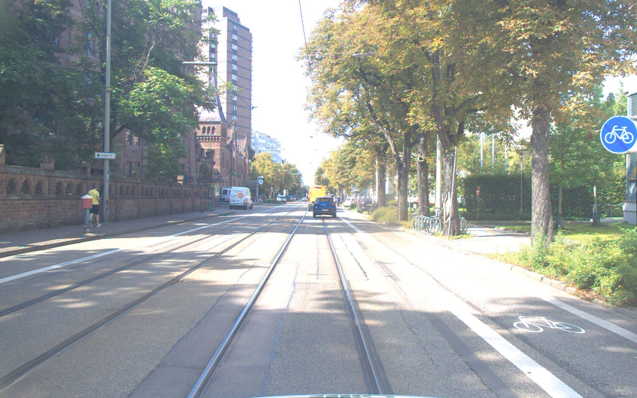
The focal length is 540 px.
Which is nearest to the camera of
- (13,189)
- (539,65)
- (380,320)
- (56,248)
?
(380,320)

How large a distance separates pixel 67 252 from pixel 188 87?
21293mm

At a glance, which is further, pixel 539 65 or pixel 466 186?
pixel 466 186

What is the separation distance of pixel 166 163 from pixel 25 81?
24094 millimetres

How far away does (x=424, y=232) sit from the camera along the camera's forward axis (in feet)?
78.1

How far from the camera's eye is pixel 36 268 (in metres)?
11.1

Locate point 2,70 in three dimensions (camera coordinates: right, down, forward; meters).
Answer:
(-11.25, -4.19, 18.75)

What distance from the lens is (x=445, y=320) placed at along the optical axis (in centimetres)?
675

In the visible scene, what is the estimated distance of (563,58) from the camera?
1111 cm

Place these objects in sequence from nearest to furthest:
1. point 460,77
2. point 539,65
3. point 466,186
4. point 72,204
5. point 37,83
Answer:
point 539,65 → point 460,77 → point 37,83 → point 72,204 → point 466,186

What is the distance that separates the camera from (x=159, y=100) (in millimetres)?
34931

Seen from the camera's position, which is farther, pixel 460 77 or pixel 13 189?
pixel 13 189

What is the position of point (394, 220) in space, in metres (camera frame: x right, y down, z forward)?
(4.45, 1.48, 33.81)

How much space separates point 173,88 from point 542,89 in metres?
22.8

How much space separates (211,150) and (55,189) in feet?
185

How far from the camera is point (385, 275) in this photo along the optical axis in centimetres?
1033

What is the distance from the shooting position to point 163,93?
109ft

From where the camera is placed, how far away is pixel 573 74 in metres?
11.6

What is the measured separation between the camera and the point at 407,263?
12608mm

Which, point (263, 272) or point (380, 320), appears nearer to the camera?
point (380, 320)

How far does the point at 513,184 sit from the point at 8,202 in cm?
2863

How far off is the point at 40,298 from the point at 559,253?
31.1 ft

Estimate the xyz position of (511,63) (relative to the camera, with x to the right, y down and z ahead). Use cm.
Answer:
(427, -288, 1220)
